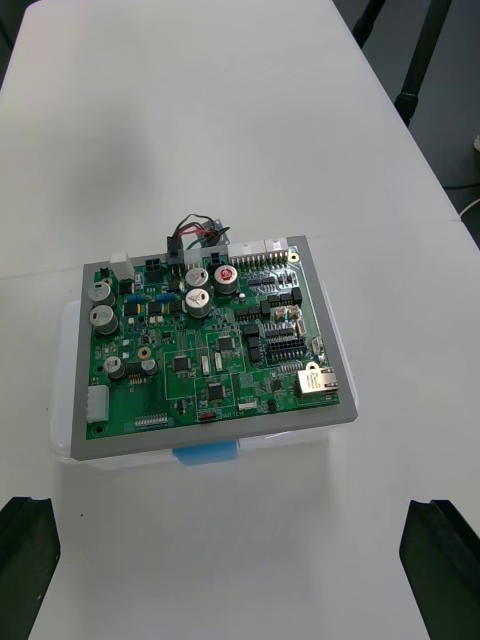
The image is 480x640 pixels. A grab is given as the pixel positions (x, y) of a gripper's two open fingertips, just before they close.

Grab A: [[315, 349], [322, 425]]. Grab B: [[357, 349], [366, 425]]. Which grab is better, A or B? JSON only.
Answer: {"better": "A", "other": "misses"}

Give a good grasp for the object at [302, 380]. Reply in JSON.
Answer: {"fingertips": [[310, 359], [319, 413]]}

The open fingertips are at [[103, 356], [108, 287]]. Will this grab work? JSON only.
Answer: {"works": false, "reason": "blocked"}

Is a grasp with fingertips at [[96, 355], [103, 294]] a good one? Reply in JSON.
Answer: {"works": false, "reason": "blocked"}

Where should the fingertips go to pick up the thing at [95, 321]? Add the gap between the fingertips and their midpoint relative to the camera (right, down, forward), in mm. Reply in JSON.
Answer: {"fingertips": [[78, 322], [135, 324]], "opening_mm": 46, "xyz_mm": [-98, 2, 303]}

